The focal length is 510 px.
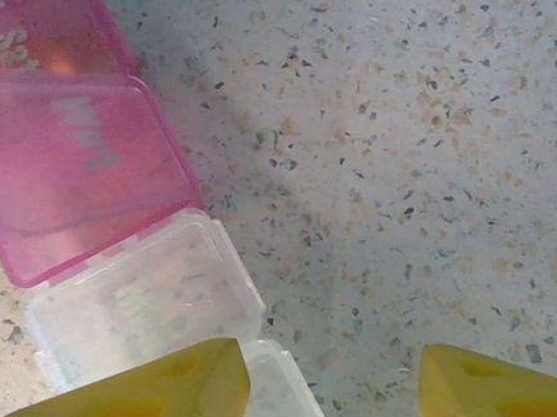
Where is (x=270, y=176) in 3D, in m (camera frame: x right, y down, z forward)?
(-0.002, -0.008, 0.124)

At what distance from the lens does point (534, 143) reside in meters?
0.124

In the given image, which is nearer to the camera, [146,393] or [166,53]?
[146,393]

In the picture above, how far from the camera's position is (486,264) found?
0.120m

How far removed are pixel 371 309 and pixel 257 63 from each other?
0.067 meters

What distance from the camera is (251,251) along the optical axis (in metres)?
0.122

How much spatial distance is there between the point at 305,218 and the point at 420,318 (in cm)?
3.6

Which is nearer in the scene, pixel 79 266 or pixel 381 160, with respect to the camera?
pixel 79 266

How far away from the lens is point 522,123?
125 mm

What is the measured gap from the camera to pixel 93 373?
0.097m

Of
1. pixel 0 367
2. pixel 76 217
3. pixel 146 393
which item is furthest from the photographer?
pixel 0 367

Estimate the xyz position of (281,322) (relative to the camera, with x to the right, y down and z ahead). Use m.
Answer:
(0.001, 0.026, 0.120)

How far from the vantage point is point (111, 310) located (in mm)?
97

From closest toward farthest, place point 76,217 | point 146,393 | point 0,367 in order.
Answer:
point 146,393, point 76,217, point 0,367

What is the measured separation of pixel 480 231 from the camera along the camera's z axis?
121 mm

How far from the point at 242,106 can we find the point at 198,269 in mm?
47

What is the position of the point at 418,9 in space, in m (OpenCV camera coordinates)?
(0.037, -0.053, 0.129)

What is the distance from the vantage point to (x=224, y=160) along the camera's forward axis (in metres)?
0.125

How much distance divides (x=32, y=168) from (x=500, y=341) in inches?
4.24

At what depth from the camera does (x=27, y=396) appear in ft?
0.389

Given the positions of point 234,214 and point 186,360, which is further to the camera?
point 234,214

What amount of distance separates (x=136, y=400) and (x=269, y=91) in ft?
0.262
